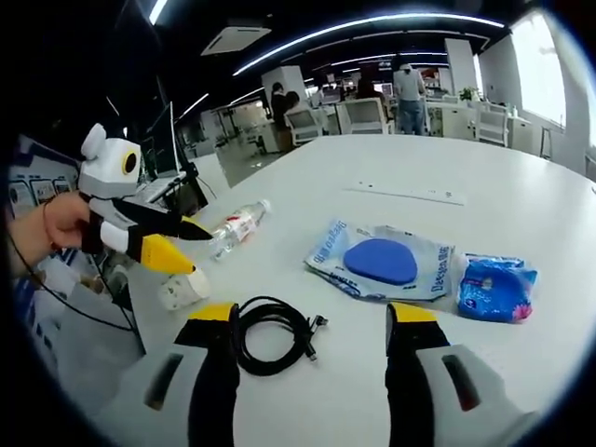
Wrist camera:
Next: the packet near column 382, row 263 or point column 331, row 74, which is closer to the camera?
the packet near column 382, row 263
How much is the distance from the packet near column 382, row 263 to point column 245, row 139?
517.6 centimeters
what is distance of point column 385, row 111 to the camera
183.2 centimeters
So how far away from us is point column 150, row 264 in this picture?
11.5 centimeters
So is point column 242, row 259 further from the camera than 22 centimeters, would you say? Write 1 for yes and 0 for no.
1
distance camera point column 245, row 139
465.7 centimeters
